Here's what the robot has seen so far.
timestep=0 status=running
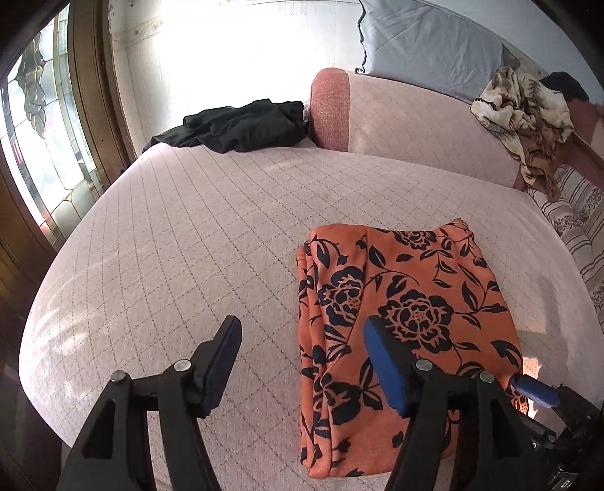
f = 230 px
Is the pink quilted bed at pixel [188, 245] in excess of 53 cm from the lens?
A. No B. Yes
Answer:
A
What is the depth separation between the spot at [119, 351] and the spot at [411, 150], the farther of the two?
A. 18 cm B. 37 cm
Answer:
B
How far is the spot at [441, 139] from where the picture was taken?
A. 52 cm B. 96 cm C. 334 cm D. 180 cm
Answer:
A
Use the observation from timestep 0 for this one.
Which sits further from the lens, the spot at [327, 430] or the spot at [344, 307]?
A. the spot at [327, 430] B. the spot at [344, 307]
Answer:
B
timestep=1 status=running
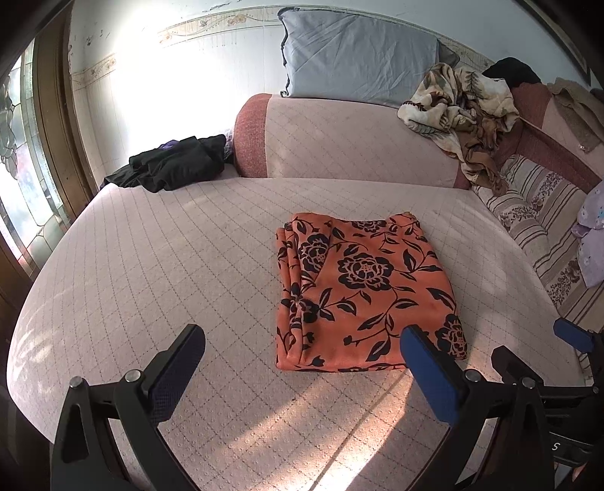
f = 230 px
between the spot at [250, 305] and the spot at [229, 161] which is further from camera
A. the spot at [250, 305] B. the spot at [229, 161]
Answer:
B
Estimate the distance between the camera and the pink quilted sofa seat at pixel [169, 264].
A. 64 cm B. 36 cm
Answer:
B
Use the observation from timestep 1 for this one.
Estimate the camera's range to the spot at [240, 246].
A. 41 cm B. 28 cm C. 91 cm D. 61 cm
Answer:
A
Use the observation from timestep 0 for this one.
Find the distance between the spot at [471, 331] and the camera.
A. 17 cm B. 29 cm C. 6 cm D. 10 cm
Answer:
A
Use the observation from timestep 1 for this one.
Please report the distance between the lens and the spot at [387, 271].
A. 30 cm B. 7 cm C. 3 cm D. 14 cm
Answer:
A
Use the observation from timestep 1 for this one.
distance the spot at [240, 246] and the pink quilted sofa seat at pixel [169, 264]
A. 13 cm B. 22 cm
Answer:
A
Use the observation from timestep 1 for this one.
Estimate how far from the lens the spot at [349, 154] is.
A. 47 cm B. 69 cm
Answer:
B
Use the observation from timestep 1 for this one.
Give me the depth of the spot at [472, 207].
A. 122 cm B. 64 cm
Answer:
B
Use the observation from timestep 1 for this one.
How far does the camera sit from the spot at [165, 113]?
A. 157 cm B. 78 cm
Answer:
B
